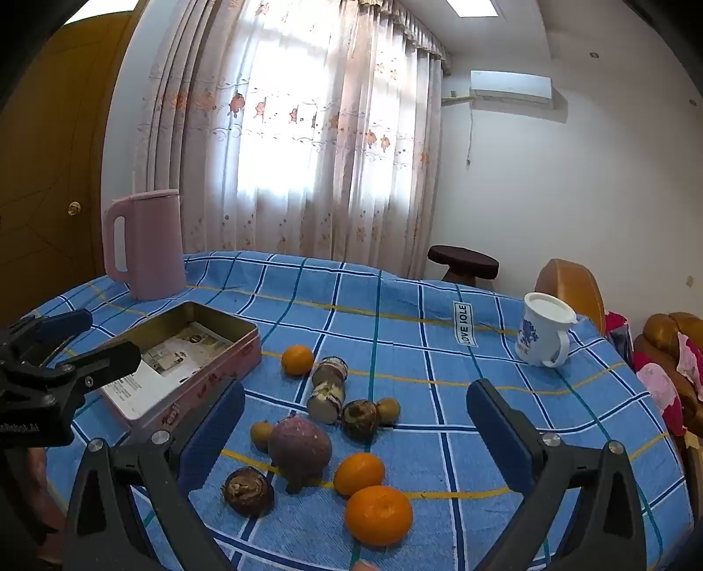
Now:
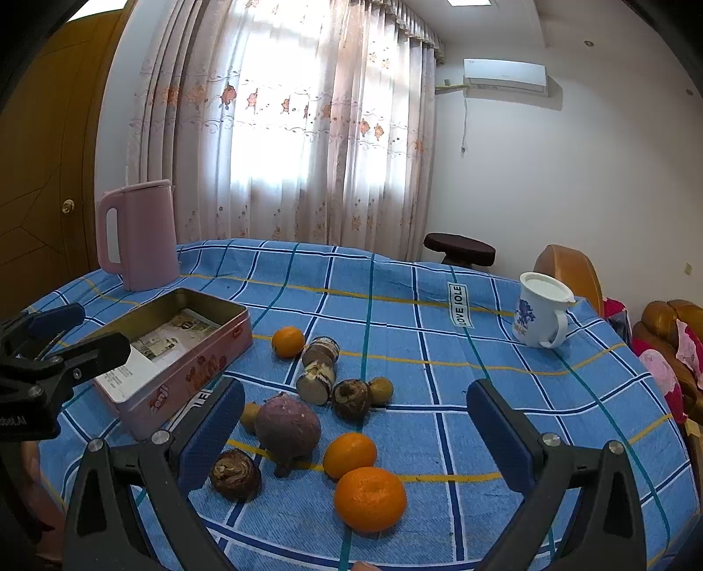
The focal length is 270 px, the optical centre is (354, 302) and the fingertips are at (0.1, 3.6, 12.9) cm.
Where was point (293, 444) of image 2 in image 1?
[305, 463]
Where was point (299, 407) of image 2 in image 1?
[312, 429]
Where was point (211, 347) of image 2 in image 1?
[222, 365]
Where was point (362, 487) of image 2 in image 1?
[372, 505]
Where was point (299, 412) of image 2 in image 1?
[312, 434]
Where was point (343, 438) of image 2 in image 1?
[353, 457]
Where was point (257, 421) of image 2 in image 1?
[270, 441]
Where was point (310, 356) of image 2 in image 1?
[320, 376]
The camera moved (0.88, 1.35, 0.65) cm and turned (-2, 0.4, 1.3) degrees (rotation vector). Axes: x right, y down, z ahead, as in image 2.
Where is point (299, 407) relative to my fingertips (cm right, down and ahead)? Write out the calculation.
In image 1: (312, 429)
Lens distortion: small
Without the rotation = (312, 429) rotated by (2, -0.4, -1.3) degrees = (313, 419)
Parallax in x = 313 - 299 = 14 px
Pixels from centre = 313 - 354 = -41 px
Depth = (focal length · move right - pixels from centre · move ahead) / parallax = (270 · 0.88 - (-41) · 0.65) / 14 = (237.6 - (-26.65)) / 14 = 264.25 / 14 = 18.9 cm
Right of the camera ≈ -4.1 cm
Down from the camera ≈ 7.9 cm
From the fingertips = (right, down, depth) - fingertips = (-4.1, 7.9, 18.9) - (0.1, 3.6, 12.9) = (-4.2, 4.3, 6.0) cm
If I closed now, would that point be between the fingertips? no
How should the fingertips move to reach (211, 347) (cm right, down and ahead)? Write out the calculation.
In image 1: (222, 365)
Lens distortion: too large to triangulate
Depth by eye ≈ 24.5 cm
Right of the camera ≈ -14.6 cm
Down from the camera ≈ 4.6 cm
From the fingertips = (right, down, depth) - fingertips = (-14.6, 4.6, 24.5) - (0.1, 3.6, 12.9) = (-14.7, 1.0, 11.6) cm
If I closed now, would that point be between the fingertips? no
